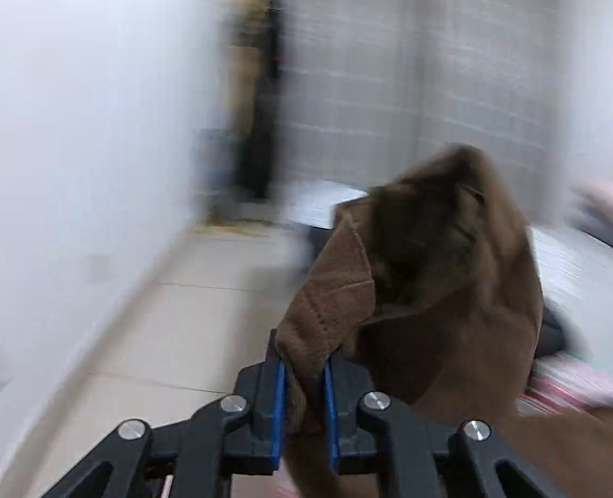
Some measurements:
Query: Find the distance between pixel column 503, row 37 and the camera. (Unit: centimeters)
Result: Roughly 174.7cm.
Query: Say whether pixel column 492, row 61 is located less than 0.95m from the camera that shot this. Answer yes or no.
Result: no
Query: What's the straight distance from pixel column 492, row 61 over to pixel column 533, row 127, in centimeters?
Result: My estimate is 62.0cm.
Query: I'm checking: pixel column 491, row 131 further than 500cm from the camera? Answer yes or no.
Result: no
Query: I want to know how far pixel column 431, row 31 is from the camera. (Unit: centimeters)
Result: Roughly 177.3cm.
